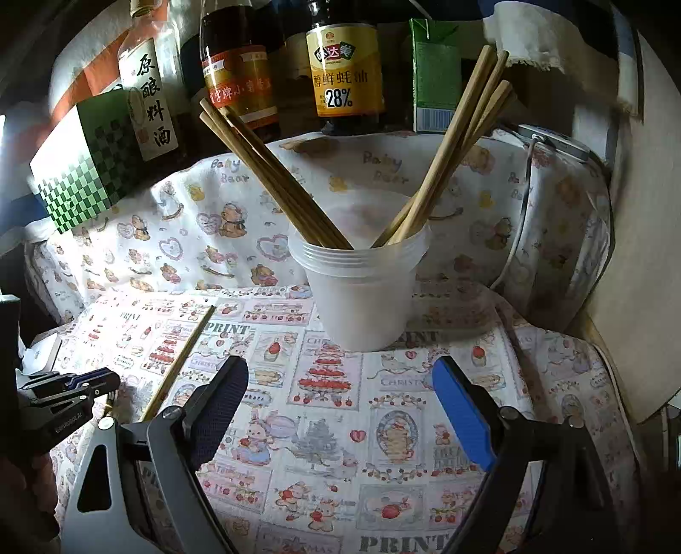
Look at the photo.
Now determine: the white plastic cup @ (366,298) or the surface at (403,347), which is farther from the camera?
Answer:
The surface at (403,347), it's more distant.
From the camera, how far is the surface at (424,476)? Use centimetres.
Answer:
Roughly 13.0 centimetres.
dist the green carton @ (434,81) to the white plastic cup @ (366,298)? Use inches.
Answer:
My estimate is 7.2 inches.
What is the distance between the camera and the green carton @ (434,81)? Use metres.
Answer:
I'd estimate 0.152 metres.
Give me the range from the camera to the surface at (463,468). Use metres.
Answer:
Roughly 0.128 metres from the viewpoint.
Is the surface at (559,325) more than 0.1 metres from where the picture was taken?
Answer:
Yes.
